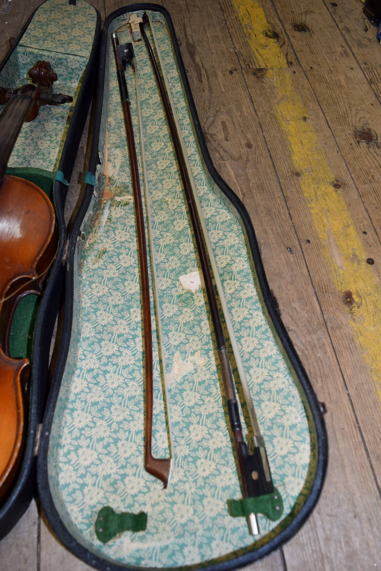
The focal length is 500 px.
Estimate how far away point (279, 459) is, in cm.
59.4
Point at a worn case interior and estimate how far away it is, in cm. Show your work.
Location: (189, 352)
Opposite edges: (137, 4), (181, 567)
Span in the image = √((181 - 137)² + (567 - 4)²) = 565 px
True span ≈ 73.6 cm
Distance = focal length · true span / span in the image = 500 · 73.6 / 565 = 65.1 cm
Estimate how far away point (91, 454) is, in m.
0.609
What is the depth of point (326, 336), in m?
0.736
